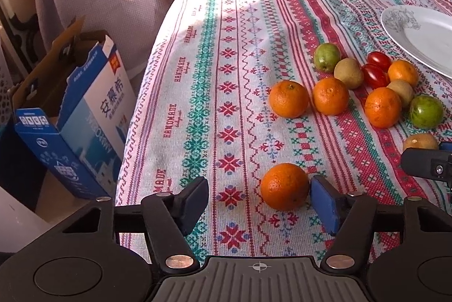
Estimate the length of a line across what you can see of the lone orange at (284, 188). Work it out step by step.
Real span: about 2.9 cm
Edge pixels: (284, 162), (284, 211)
Apparent span = 211 - 162 = 49 px
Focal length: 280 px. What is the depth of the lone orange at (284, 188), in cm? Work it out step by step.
Depth = focal length * real span / apparent span = 280 * 2.9 / 49 = 16.6 cm
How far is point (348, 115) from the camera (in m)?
0.228
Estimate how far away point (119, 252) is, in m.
0.059
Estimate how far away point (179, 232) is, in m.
0.074
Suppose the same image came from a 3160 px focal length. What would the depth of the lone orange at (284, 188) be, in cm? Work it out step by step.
Depth = focal length * real span / apparent span = 3160 * 2.9 / 49 = 187.0 cm
